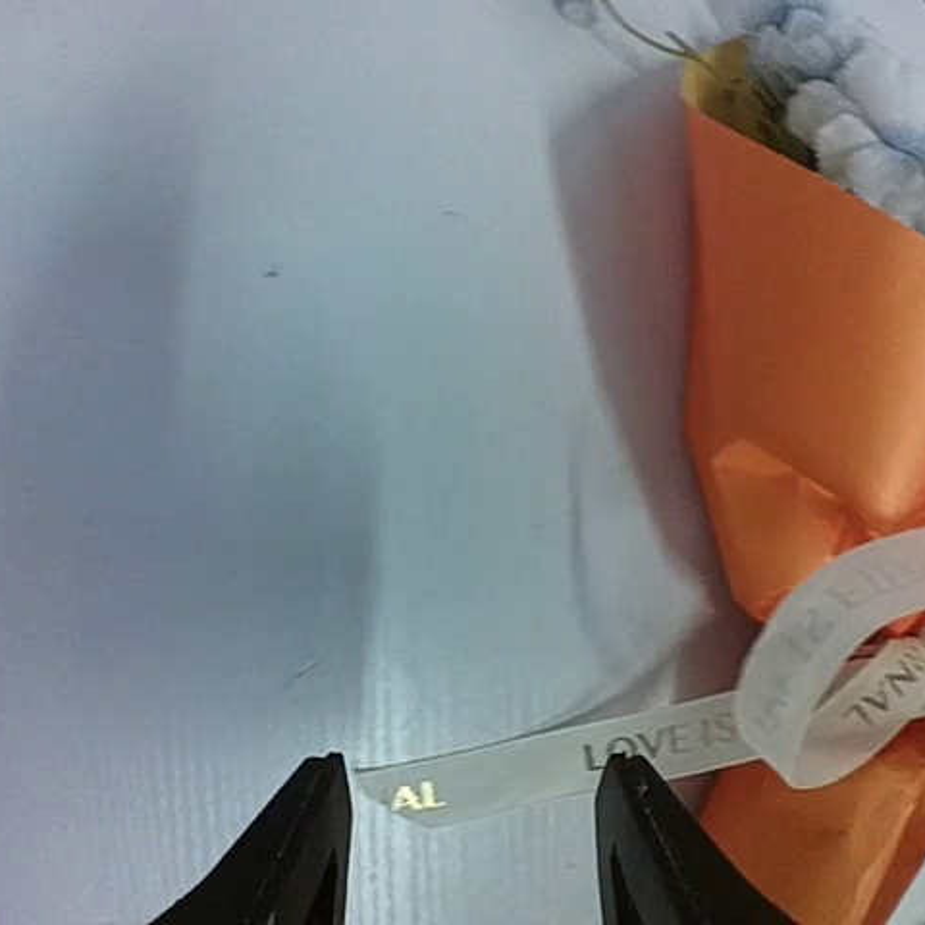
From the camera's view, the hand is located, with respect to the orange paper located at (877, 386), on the left.
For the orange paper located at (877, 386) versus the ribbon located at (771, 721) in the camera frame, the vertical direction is up.
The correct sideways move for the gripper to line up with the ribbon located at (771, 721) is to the right.
